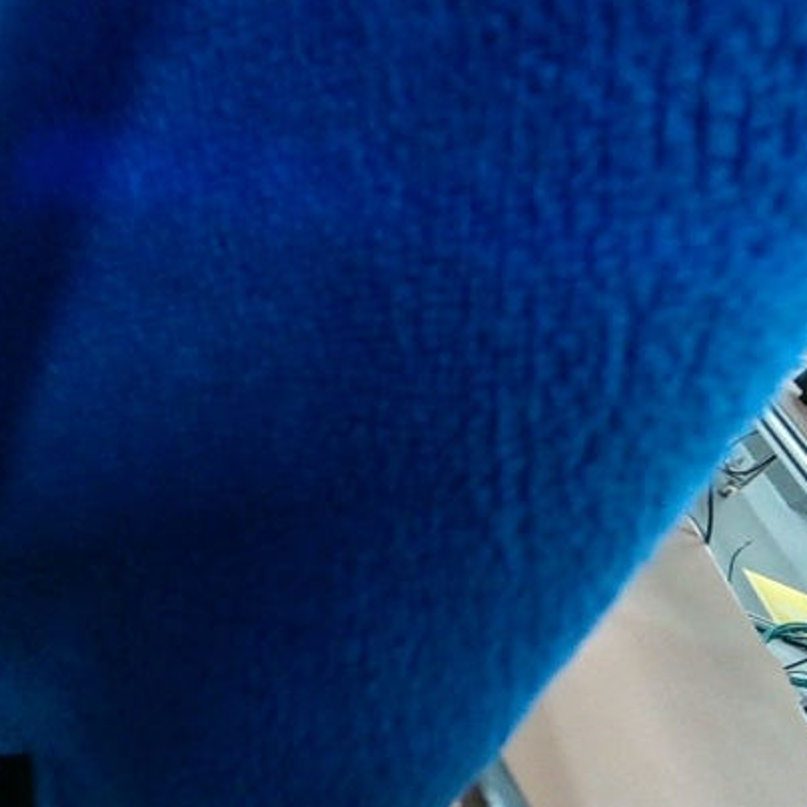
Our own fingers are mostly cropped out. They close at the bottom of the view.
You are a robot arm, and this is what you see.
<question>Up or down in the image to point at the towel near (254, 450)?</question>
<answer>up</answer>
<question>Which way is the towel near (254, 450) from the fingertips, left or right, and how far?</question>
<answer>0.005 m to the right</answer>
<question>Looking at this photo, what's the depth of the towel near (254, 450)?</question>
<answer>0.099 m</answer>
